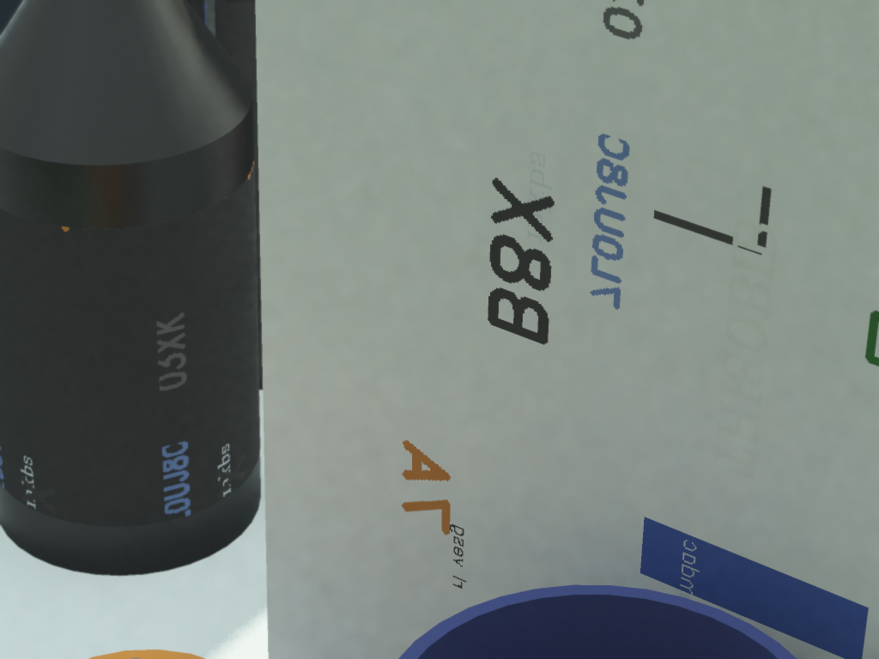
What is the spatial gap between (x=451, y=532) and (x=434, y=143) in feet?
0.292

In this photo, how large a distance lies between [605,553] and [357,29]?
114 millimetres

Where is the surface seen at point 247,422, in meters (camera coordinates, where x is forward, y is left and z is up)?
(0.662, 0.048, -0.023)

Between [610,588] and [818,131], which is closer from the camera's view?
[818,131]

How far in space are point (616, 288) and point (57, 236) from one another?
6.51 inches

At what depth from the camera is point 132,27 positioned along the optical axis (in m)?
0.601

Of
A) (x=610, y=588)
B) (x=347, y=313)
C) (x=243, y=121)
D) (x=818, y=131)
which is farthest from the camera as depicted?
(x=243, y=121)

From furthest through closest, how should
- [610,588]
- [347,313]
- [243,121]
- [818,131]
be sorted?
[243,121]
[347,313]
[610,588]
[818,131]

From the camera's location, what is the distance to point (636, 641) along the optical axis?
50.1 centimetres

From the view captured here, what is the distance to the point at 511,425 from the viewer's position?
52.9cm

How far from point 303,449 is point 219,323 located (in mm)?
76

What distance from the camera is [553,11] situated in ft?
1.570

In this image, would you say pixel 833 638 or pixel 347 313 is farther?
pixel 347 313

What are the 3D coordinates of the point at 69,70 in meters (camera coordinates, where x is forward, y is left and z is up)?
(0.600, 0.083, 0.058)

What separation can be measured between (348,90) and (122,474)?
0.532 ft

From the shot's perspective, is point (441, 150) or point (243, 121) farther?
point (243, 121)

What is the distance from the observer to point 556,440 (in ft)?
1.717

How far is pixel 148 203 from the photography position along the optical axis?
0.607 m

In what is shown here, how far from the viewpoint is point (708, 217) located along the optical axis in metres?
0.478

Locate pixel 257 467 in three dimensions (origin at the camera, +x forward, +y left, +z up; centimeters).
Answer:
(67.7, 4.6, -3.5)

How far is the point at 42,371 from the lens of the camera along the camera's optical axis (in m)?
0.632

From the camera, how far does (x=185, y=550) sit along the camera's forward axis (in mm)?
661

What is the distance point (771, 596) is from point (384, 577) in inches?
3.85
